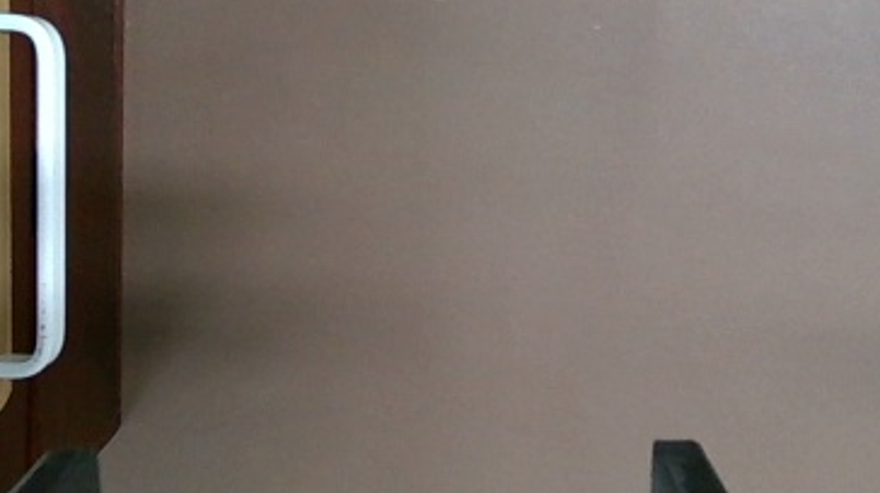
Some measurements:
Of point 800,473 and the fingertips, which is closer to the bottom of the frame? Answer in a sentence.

Point 800,473 is nearer the bottom of the frame than the fingertips.

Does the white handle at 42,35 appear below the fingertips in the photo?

No.

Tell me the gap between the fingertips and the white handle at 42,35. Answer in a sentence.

The white handle at 42,35 lies roughly 32.1 cm from the fingertips.

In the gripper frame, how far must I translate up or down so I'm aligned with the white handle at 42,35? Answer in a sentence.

The gripper's vertical error to the white handle at 42,35, expressed in its own frame, is 4.4 cm up.

